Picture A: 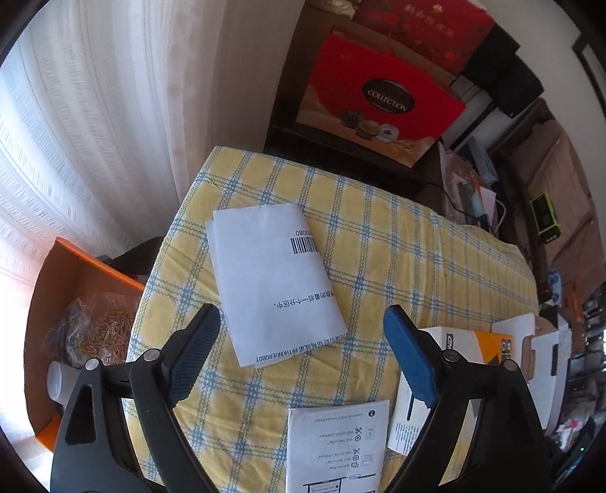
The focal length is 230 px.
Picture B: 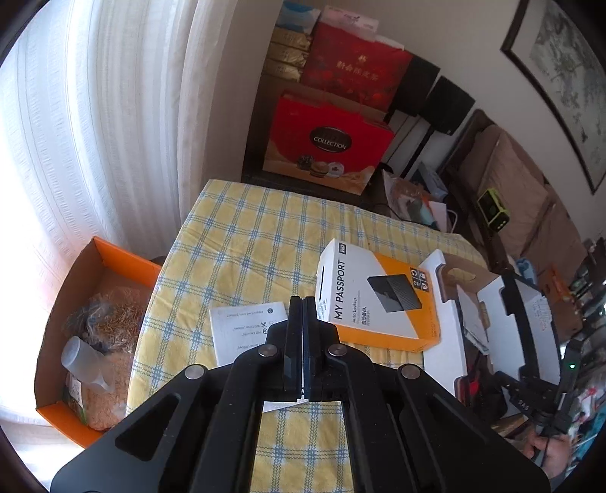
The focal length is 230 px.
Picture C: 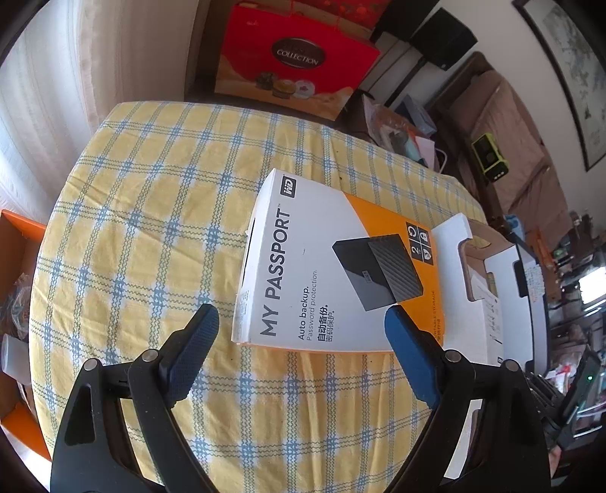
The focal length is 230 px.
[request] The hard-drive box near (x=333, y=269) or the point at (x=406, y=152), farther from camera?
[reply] the point at (x=406, y=152)
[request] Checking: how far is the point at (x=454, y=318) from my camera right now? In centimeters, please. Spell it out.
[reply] fifteen centimetres
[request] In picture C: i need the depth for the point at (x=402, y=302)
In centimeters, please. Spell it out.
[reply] fourteen centimetres
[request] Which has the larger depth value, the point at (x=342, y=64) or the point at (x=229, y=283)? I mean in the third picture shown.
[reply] the point at (x=342, y=64)
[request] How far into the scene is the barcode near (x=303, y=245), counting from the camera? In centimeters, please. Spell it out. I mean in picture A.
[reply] seventeen centimetres
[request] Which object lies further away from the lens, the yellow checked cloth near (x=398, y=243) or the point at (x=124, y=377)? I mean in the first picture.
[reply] the yellow checked cloth near (x=398, y=243)
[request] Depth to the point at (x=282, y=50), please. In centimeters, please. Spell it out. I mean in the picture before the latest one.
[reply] forty-eight centimetres
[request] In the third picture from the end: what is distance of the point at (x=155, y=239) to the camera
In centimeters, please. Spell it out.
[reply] thirty-four centimetres
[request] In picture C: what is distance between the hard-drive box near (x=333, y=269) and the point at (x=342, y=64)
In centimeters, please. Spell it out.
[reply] fifty centimetres
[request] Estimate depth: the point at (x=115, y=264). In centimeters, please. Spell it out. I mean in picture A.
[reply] twenty-eight centimetres
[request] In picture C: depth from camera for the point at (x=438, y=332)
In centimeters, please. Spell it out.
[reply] fourteen centimetres
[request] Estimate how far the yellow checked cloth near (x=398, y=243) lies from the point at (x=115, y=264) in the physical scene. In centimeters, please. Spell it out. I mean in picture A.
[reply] thirty-nine centimetres
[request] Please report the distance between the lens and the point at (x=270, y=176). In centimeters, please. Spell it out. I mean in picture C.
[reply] fourteen centimetres
